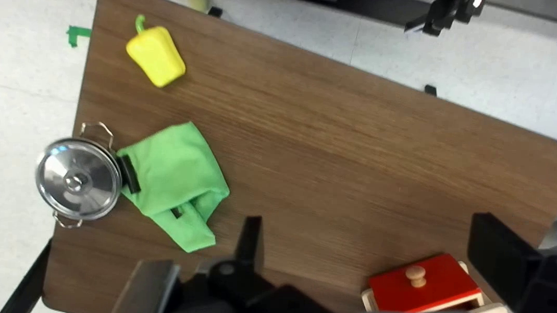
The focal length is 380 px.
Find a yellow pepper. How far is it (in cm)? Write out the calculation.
Location: (157, 56)
Opposite edges: (137, 65), (171, 36)
Apparent size = √((171 - 137)² + (65 - 36)²) = 45 px
Real size ≈ 5.0 cm
Depth = focal length × real size / apparent size = 380 × 5.0 / 45 = 42.2 cm
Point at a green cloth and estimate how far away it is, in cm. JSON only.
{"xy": [179, 171], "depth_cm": 47.6}
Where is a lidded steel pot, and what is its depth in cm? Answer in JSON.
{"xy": [78, 180], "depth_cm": 46.7}
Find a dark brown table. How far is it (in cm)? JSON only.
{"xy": [345, 155], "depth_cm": 48.5}
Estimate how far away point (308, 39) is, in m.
1.113
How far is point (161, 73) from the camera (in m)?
0.441
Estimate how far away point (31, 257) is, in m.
1.350
